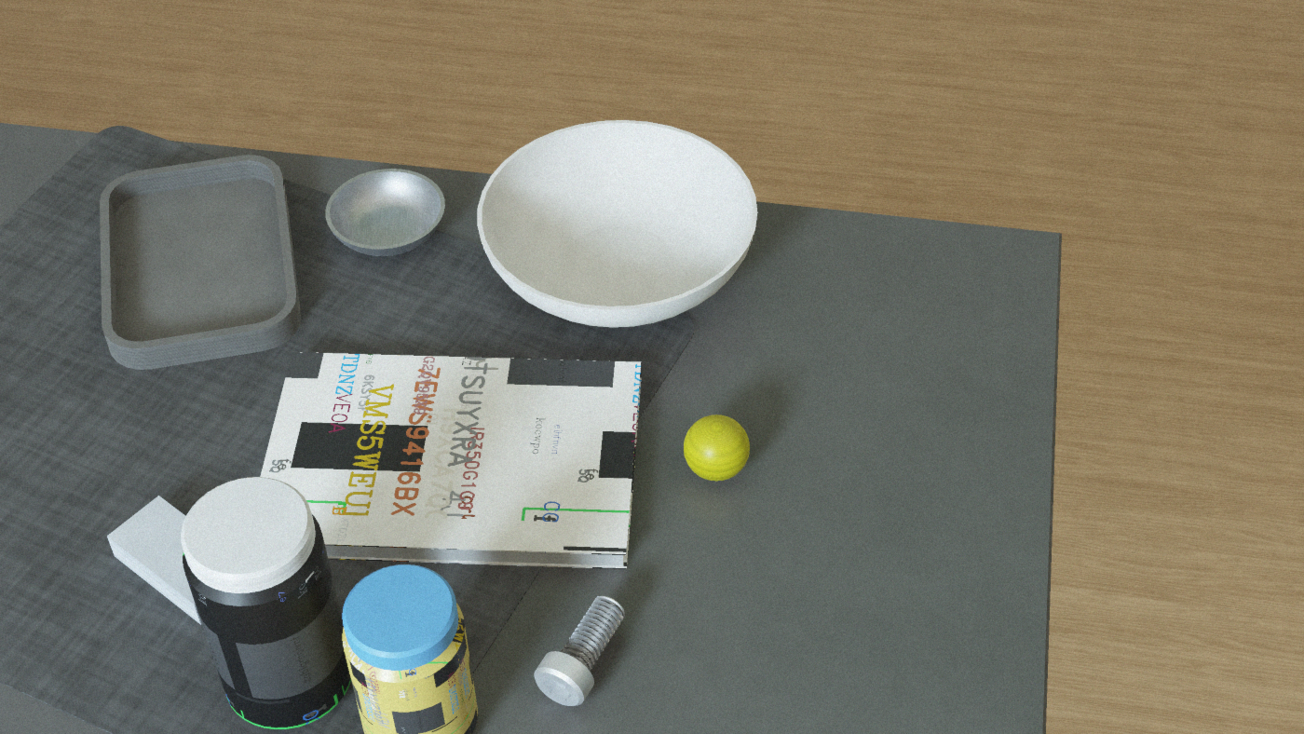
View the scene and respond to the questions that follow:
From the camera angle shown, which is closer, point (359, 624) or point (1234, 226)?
point (359, 624)

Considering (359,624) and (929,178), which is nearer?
(359,624)

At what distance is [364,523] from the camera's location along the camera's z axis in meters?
1.08

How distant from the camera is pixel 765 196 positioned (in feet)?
7.36

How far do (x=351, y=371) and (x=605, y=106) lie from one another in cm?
125.6

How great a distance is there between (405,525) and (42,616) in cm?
21.2

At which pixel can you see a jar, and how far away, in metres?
(266, 601), 0.913 metres

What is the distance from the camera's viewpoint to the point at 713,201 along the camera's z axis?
1.25 m

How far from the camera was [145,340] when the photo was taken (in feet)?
3.93

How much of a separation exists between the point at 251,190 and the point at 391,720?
1.601 feet

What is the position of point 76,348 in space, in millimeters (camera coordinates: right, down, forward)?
(-374, -12, 1199)

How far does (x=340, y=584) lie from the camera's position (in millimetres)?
1067

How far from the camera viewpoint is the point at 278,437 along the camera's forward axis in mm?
1126

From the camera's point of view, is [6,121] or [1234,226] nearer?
[1234,226]

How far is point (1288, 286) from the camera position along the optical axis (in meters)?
2.12

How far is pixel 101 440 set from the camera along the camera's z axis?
1145 millimetres

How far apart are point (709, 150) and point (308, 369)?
30.7 cm

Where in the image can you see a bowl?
(386, 211)

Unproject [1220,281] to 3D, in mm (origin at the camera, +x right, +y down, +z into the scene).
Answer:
(657, -98, 2132)
